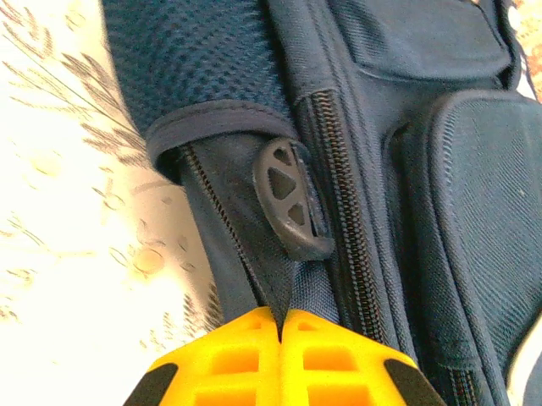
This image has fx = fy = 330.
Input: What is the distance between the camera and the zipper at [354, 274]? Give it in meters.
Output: Roughly 0.099 meters.
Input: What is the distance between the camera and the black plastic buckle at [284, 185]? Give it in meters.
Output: Roughly 0.088 meters.
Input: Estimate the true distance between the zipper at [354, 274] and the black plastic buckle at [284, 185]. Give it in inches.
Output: The distance is about 1.4 inches.
